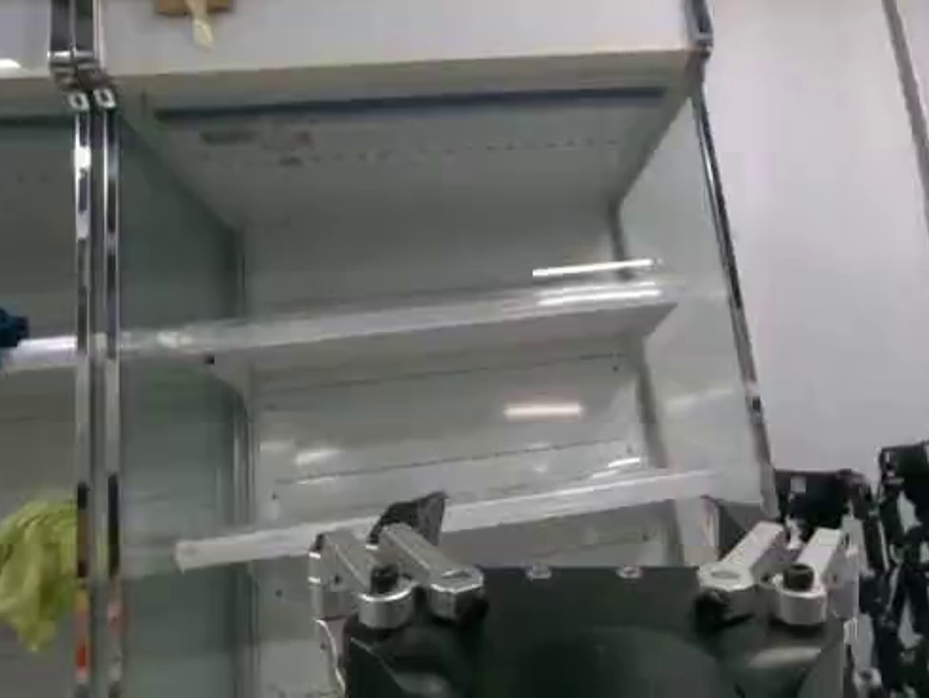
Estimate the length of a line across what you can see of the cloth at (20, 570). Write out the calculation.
Physical size ≈ 18.0 cm
Edge pixels: (20, 511), (20, 638)
Size in the image = 638 - 511 = 127 px
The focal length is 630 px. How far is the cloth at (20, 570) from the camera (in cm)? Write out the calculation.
Distance from the camera = focal length · physical size / size in the image = 630 · 18.0 / 127 = 89.3 cm
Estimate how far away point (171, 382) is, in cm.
104.9
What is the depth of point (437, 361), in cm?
144.4
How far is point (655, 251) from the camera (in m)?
1.299
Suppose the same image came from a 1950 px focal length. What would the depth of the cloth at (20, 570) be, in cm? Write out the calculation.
Distance from the camera = focal length · physical size / size in the image = 1950 · 18.0 / 127 = 276.4 cm
